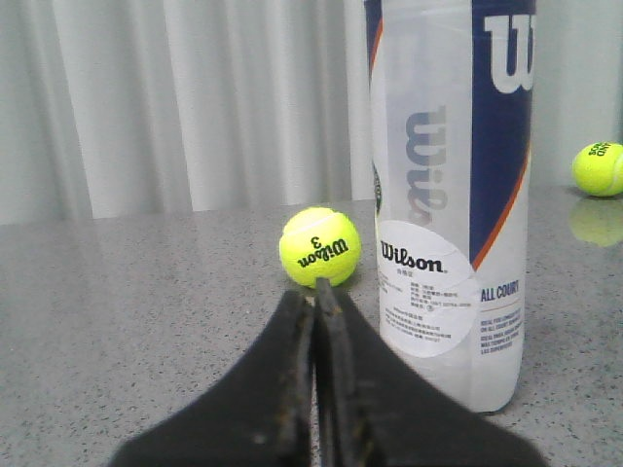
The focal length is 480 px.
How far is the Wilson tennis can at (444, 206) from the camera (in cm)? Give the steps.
Actual span ~ 6.9 cm
Endpoints: (376, 206), (527, 206)
Span in pixels = 527 - 376 = 151 px
Distance = focal length * actual span / span in pixels = 480 * 6.9 / 151 = 21.9 cm
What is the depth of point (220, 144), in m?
0.674
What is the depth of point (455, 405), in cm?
6.6
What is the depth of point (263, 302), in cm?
39.0
